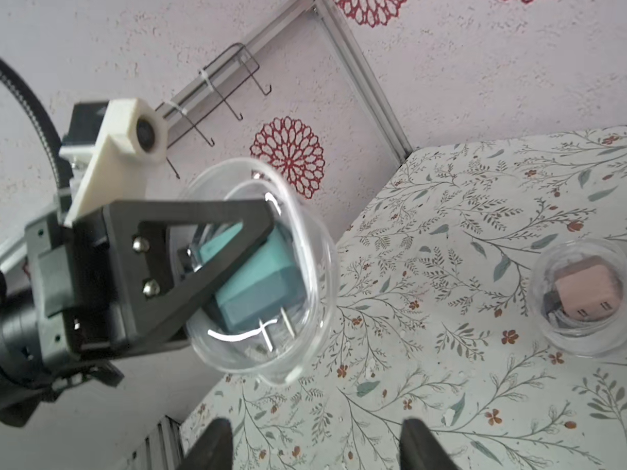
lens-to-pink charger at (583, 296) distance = 30.6 centimetres
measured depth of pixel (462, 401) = 33.5 centimetres
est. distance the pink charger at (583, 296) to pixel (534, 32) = 36.9 centimetres
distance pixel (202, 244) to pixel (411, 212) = 49.6 centimetres
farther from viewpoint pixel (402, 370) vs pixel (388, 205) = pixel (388, 205)
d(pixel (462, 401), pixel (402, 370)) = 8.0 centimetres
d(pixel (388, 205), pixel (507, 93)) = 26.1 centimetres
